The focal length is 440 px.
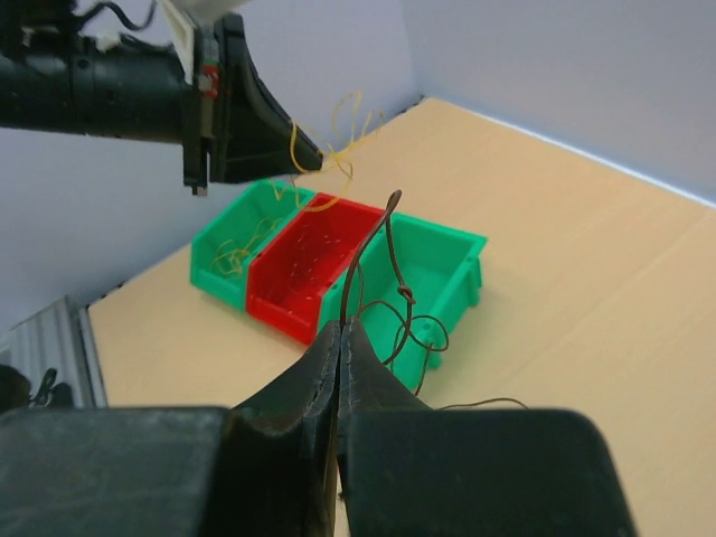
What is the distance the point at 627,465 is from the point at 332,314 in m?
0.288

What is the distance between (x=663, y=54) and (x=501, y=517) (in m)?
0.591

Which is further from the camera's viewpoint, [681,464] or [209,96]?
[681,464]

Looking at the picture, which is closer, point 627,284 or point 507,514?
point 507,514

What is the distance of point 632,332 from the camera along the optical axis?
0.430m

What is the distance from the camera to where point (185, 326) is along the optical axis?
1.923 ft

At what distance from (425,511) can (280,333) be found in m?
0.522

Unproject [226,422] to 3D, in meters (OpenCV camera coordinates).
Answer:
(-0.010, 0.012, 0.034)

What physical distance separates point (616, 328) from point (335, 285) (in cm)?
28.7

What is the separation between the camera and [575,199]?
22.34 inches

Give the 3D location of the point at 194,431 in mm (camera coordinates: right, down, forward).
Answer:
(-12, 12, 33)

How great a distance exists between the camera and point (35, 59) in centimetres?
23.2

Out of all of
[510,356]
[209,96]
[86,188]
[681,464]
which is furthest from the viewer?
[86,188]

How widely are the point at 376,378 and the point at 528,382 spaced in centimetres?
37.8

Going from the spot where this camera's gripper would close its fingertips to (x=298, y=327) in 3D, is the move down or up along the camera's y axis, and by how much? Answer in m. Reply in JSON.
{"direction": "down", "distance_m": 0.042}

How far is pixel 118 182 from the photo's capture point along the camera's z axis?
0.671 metres

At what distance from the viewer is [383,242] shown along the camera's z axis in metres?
0.516

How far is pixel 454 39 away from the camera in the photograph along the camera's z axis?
2.367 feet

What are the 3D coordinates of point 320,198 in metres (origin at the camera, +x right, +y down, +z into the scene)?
(-0.052, -0.096, 0.581)

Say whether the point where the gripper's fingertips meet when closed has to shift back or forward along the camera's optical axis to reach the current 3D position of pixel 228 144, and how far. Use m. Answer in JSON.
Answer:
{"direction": "forward", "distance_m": 0.141}

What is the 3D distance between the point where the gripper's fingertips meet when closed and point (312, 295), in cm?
41.8

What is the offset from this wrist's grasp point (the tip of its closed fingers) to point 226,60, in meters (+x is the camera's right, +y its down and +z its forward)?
(-0.069, -0.137, 0.096)

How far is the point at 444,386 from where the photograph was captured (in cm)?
44.3

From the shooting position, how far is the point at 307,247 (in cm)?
58.2

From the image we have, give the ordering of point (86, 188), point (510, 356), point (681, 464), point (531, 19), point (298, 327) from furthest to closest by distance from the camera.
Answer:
1. point (86, 188)
2. point (531, 19)
3. point (298, 327)
4. point (510, 356)
5. point (681, 464)

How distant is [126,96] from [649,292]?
19.43 inches
